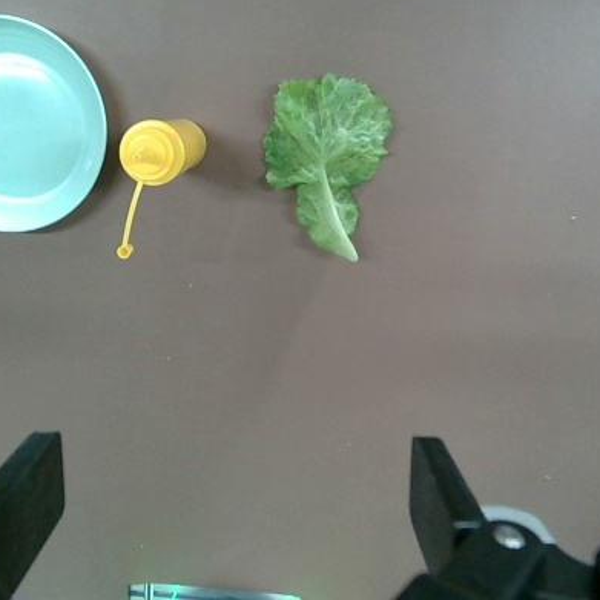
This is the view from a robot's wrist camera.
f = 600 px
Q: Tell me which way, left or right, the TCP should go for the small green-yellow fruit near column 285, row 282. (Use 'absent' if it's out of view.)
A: absent
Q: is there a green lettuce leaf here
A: Yes
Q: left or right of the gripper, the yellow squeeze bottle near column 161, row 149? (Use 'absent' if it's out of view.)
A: Left
